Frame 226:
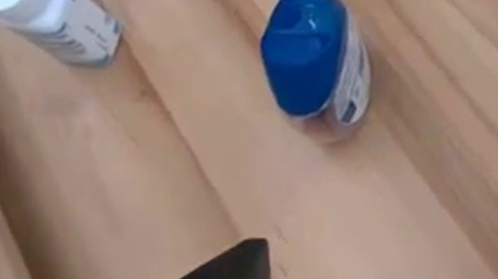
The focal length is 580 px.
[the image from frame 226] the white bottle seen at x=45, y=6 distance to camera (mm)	403
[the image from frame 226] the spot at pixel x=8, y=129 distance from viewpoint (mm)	475
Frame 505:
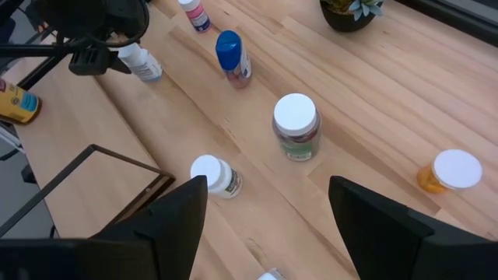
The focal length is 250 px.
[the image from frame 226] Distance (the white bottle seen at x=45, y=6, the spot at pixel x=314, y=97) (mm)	200
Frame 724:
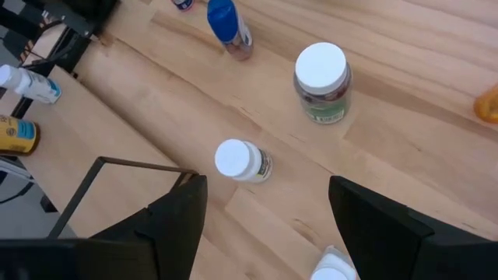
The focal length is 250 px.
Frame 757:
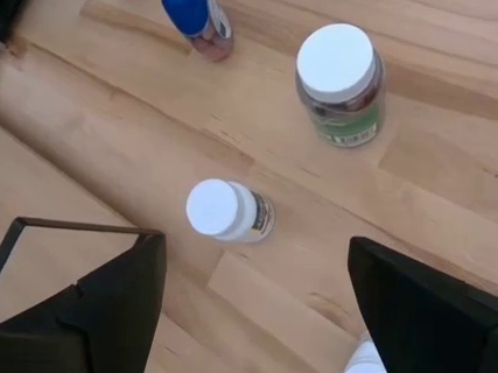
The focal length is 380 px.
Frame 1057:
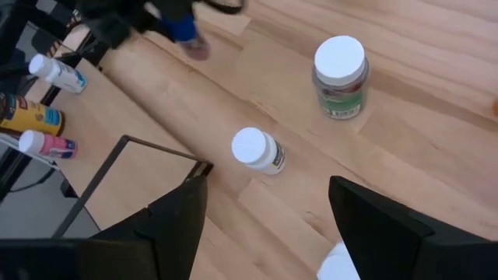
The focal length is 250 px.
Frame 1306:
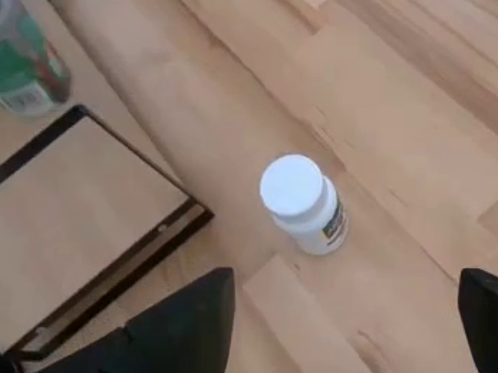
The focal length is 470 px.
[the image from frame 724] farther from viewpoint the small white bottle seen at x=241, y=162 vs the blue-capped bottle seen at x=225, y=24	blue-capped bottle
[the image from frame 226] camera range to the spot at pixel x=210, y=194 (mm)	392
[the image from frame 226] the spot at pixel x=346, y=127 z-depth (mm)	342
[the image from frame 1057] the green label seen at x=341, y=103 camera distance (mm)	298
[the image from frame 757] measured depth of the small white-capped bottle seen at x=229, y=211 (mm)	285
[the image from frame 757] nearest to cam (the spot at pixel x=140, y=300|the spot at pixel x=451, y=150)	spot at pixel x=140, y=300
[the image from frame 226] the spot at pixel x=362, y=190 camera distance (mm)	352
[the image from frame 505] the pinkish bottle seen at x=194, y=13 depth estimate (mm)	500
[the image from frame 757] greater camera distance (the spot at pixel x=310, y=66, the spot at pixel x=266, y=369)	spot at pixel x=266, y=369
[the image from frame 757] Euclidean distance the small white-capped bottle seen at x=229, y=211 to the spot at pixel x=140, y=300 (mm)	204
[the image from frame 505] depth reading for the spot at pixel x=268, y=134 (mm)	429
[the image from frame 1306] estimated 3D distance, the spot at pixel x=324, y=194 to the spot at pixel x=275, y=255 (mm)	104
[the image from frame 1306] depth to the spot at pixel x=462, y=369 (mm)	311
